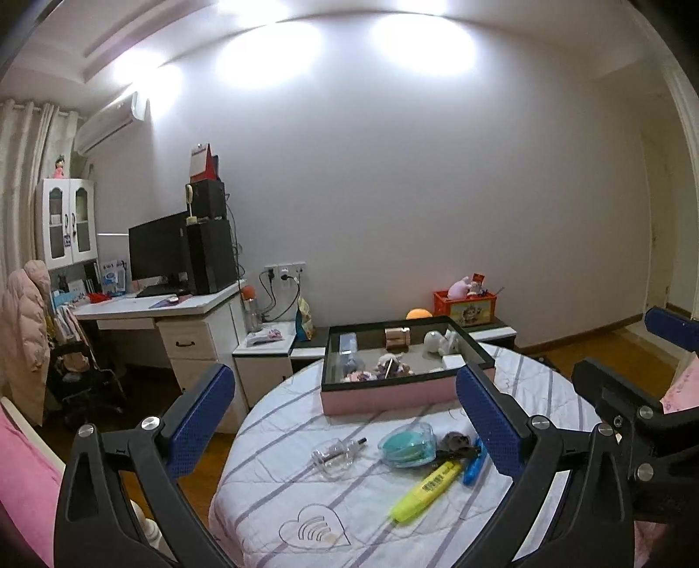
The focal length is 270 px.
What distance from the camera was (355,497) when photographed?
22.4 centimetres

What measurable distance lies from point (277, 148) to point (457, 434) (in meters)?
1.56

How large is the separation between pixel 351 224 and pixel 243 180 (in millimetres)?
687

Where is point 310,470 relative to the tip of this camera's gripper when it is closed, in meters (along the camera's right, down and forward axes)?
(-0.040, 0.186, 0.138)

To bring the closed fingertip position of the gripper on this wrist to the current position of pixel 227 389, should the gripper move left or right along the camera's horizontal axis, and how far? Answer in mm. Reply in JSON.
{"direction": "left", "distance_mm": 47}

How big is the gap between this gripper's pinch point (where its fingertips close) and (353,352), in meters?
0.33

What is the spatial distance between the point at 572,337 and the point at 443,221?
4.982 ft

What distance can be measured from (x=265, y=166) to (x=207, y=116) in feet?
1.97

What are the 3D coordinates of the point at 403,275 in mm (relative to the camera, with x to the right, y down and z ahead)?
(345, -71, 1513)

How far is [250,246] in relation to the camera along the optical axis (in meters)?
1.50

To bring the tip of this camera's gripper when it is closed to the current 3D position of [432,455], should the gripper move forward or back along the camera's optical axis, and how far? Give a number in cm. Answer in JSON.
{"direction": "forward", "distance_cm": 12.3}

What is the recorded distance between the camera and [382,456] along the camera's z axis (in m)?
0.28

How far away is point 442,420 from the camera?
334 millimetres

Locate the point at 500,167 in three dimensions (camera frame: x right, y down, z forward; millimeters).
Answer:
(978, -749, 1349)

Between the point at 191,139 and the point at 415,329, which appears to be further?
the point at 191,139

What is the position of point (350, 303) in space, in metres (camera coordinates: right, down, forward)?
(0.039, 0.087, 1.556)

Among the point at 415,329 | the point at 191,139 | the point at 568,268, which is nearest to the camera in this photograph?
the point at 415,329

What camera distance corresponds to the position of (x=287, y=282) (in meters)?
1.52

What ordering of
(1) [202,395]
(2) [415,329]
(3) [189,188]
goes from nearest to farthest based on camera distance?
(1) [202,395] < (2) [415,329] < (3) [189,188]

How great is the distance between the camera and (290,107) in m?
1.31

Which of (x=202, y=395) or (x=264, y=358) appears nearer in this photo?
(x=202, y=395)

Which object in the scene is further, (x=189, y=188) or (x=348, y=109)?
(x=348, y=109)

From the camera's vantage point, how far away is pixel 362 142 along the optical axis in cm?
135.2

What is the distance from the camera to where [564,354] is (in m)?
1.47

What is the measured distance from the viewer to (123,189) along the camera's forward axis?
143.4cm

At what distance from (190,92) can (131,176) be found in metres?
0.75

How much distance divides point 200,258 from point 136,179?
1.07 m
